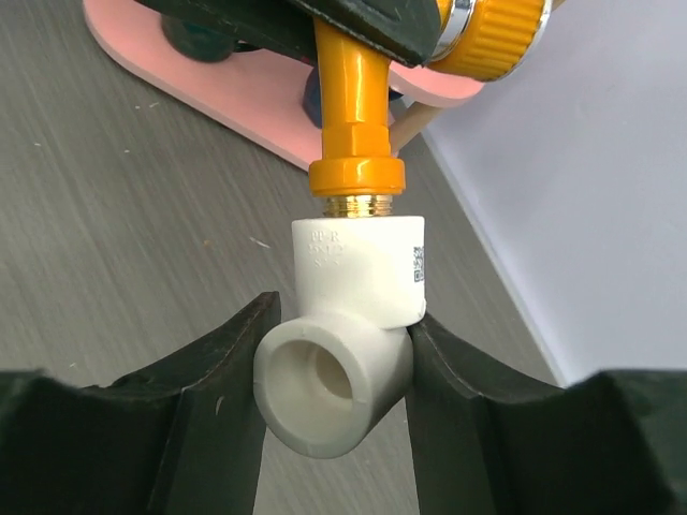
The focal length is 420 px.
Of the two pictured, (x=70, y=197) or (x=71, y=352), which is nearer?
(x=71, y=352)

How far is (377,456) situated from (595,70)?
49.9cm

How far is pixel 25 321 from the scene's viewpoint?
330 mm

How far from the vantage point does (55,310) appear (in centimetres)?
34.1

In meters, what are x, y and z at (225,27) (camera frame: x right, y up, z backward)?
(-0.035, 0.068, -0.123)

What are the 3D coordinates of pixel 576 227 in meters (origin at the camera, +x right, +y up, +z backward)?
(0.309, 0.039, -0.557)

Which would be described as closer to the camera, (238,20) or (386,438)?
(238,20)

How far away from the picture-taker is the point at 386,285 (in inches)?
4.30

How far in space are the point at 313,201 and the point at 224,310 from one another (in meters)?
0.172

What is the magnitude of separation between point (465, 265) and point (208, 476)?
556 mm

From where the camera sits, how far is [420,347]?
105 millimetres

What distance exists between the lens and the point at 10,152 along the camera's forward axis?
1.192 ft

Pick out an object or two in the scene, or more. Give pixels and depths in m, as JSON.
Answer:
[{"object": "white pipe fitting", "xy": [354, 284], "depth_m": 0.109}]

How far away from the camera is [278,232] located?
467 millimetres

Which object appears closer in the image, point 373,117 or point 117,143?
point 373,117

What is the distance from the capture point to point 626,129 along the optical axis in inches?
18.88

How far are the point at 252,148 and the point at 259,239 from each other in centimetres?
11.3

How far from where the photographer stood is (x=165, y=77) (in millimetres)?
435
